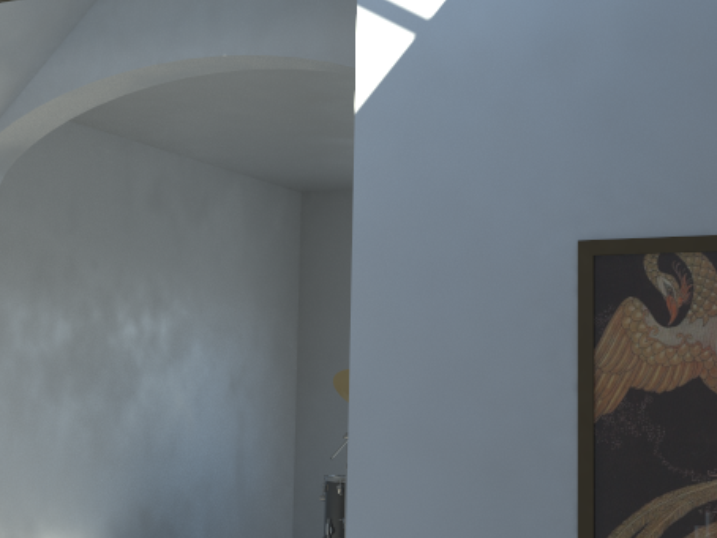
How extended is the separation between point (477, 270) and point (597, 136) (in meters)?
0.48

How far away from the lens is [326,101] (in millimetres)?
8267

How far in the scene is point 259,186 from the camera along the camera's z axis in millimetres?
11031

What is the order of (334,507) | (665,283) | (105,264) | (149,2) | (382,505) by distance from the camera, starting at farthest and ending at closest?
1. (105,264)
2. (334,507)
3. (149,2)
4. (382,505)
5. (665,283)

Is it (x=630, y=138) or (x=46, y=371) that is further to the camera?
(x=46, y=371)

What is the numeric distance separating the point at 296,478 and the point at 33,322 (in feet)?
11.5

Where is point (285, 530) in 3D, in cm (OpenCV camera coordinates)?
(-59, 209, 1124)

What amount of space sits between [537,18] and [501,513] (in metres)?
1.35

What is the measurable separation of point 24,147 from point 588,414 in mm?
3790

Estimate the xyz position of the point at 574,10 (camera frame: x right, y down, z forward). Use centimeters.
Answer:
(58, -70, 387)

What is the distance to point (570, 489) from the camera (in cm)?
374

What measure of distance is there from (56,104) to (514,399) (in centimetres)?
331

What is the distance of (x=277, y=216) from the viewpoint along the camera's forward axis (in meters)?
11.3

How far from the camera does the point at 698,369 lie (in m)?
3.62

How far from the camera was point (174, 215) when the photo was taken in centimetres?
995

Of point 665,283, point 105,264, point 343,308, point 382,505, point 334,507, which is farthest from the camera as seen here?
point 343,308

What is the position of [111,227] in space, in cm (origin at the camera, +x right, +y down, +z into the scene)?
(-165, -27, 926)

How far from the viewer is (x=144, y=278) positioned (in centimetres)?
959

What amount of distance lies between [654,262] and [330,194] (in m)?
7.90

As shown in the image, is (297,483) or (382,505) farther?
(297,483)

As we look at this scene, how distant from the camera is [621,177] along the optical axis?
377cm

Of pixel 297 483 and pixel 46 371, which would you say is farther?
pixel 297 483

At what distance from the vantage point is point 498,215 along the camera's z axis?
3907 millimetres
